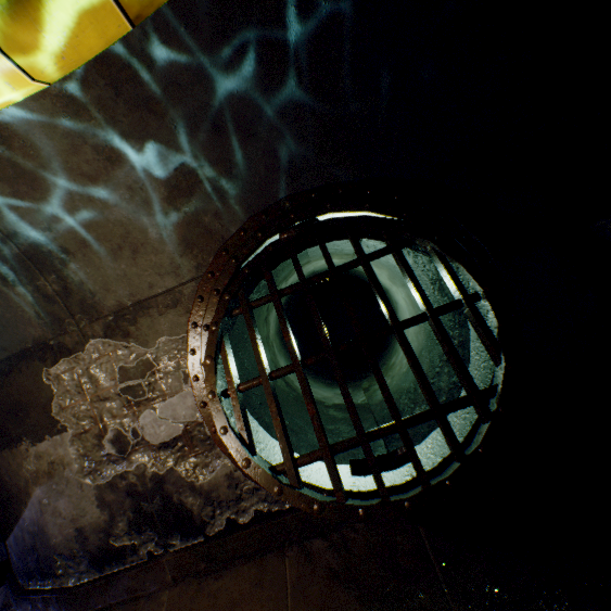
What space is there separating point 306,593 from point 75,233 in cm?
380

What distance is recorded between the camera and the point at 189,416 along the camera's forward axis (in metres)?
3.59

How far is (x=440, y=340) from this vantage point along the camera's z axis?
112 inches

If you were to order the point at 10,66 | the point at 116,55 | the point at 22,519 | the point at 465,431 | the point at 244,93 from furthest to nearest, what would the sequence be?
the point at 22,519 > the point at 465,431 > the point at 244,93 > the point at 116,55 > the point at 10,66

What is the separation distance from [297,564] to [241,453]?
1.35 m

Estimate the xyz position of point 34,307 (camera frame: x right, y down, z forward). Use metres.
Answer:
(-2.76, 0.02, 3.48)

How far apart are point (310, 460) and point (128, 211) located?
8.89ft

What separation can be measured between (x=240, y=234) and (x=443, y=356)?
2.96m

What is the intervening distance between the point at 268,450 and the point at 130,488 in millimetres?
1575

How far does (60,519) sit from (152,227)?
129 inches

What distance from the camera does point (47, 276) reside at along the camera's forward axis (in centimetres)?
336

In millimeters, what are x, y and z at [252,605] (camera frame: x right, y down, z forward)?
(-463, 2604, 3026)

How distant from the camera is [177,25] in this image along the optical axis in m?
2.36

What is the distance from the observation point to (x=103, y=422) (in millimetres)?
3647

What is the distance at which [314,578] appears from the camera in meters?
3.03

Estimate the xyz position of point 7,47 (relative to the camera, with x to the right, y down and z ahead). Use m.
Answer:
(-1.22, -1.05, 1.38)

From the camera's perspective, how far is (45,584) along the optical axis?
3.86 m

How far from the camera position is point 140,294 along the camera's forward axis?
3508mm

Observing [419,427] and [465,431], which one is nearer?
[465,431]

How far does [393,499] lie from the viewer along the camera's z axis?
2.40 metres

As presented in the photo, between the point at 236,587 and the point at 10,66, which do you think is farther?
the point at 236,587

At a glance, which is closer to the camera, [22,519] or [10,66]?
[10,66]

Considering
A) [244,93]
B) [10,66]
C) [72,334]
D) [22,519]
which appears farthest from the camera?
[22,519]
